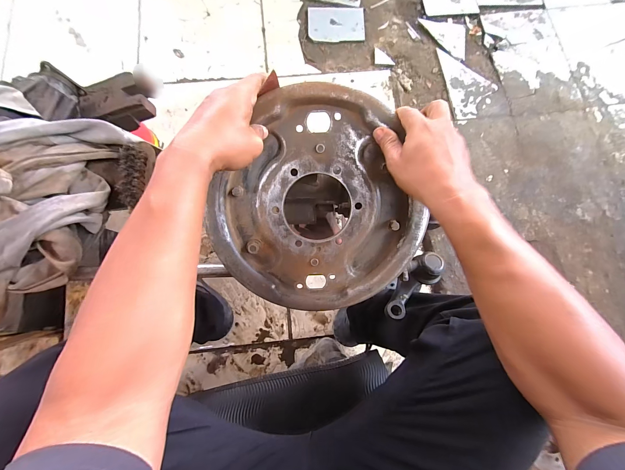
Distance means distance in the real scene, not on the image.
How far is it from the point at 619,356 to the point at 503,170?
73.3 cm

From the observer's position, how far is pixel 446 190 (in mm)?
255

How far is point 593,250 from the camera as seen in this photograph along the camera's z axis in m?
0.747

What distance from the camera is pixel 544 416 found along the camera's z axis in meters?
0.233

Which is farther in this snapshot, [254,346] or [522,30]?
[522,30]

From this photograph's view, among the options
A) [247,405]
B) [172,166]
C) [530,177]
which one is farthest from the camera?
[530,177]

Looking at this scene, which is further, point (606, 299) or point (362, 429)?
point (606, 299)

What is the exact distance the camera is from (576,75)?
0.847m

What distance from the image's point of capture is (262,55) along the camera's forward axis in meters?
0.838

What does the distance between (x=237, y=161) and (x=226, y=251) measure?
143mm

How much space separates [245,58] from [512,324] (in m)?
0.959

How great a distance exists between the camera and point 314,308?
0.394 meters

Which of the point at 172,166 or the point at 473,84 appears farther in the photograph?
the point at 473,84

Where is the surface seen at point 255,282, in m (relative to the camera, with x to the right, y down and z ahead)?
(-0.082, 0.068, 0.381)

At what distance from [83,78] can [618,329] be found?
160.2cm

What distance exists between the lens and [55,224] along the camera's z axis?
335 mm

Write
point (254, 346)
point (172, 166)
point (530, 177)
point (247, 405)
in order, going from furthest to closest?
point (530, 177) → point (254, 346) → point (247, 405) → point (172, 166)

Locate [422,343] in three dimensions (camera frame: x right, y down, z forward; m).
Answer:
(0.141, 0.140, 0.340)

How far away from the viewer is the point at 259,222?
1.218 ft

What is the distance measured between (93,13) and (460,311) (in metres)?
1.256

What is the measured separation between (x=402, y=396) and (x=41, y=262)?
19.44 inches

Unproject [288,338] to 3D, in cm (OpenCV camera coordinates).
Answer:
(-6.3, 27.3, 70.0)

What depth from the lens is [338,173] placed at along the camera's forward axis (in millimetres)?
356
